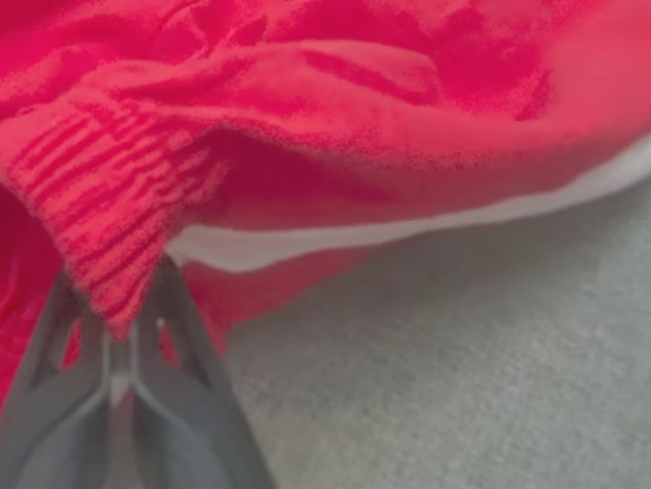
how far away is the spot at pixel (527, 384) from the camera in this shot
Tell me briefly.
170 millimeters or so.
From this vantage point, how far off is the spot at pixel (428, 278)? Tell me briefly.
The depth is 179 millimeters.
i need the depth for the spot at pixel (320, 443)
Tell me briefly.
I'd say 150 millimeters.
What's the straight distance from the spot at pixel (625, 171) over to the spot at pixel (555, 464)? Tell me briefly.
It's about 58 millimeters.
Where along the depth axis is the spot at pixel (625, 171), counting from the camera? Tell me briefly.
Close to 170 millimeters.
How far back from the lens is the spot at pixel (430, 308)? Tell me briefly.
I'd estimate 174 millimeters.
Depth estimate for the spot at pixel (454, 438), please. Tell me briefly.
That's 158 millimeters.
